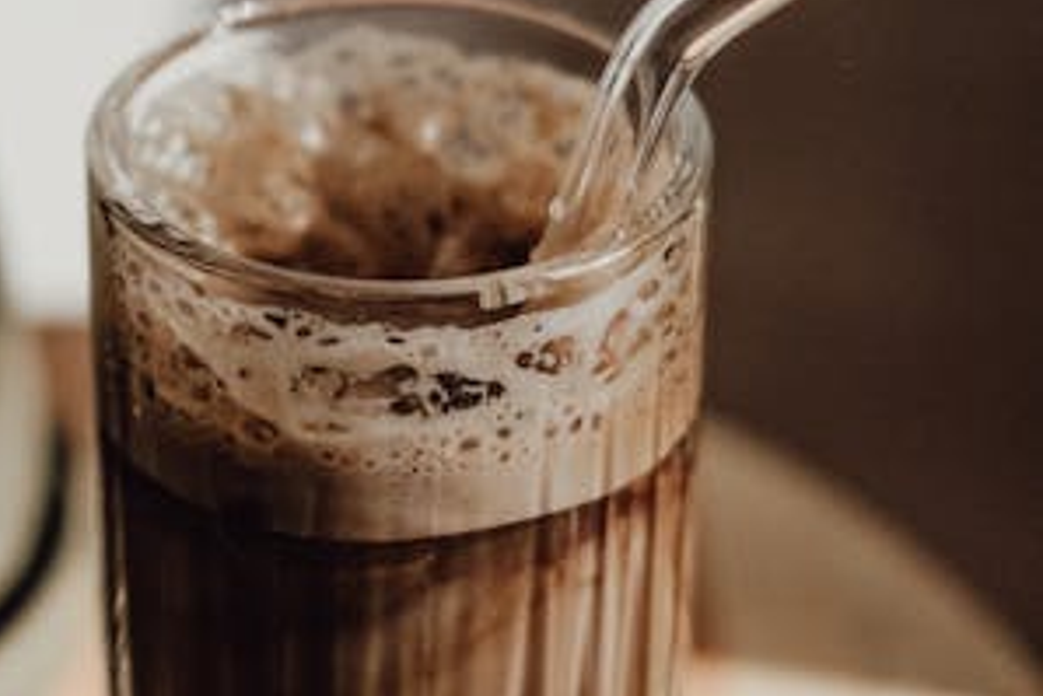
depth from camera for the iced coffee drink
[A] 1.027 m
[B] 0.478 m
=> [B]
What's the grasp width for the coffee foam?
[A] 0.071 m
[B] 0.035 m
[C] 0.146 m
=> [A]
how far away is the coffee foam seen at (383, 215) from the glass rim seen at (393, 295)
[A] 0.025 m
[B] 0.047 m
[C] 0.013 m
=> [B]
